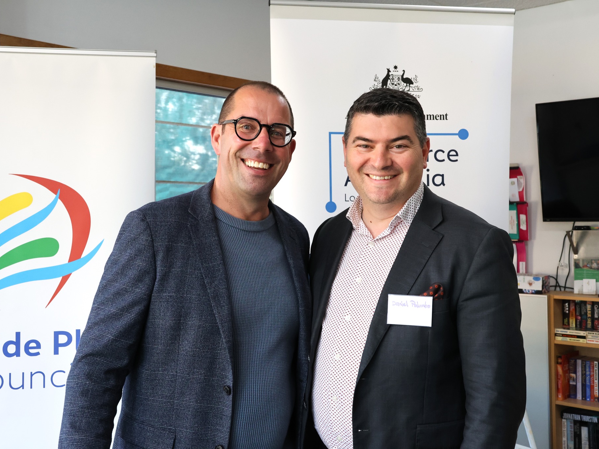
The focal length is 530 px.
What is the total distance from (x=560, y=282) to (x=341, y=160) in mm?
2947

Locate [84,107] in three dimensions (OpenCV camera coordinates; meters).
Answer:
(-1.05, -0.57, 2.56)

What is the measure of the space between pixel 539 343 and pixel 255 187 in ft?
11.6

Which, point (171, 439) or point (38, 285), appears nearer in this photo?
point (171, 439)

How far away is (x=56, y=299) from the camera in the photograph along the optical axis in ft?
8.05

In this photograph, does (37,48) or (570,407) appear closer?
(37,48)

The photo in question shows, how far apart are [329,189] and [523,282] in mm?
2660

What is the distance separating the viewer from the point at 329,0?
184 inches

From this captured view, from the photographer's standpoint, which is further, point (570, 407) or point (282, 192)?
point (570, 407)

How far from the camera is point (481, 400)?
1.39m

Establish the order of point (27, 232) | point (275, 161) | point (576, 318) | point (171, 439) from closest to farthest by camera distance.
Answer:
point (171, 439)
point (275, 161)
point (27, 232)
point (576, 318)

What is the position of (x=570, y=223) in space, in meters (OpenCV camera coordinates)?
(2.32, -0.01, 4.54)

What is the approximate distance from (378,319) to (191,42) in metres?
3.39

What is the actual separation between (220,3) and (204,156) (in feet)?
4.15

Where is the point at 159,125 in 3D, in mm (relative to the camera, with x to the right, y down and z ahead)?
(-1131, -804, 4240)

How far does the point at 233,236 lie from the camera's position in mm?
1658

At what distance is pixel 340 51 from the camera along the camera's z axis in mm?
2578

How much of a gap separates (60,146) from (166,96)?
6.01 feet

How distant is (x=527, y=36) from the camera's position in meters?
4.75

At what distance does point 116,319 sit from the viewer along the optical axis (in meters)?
1.40

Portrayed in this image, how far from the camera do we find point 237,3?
4433mm

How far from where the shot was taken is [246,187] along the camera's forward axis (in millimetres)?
1650

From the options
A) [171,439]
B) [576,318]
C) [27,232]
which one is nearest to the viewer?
[171,439]
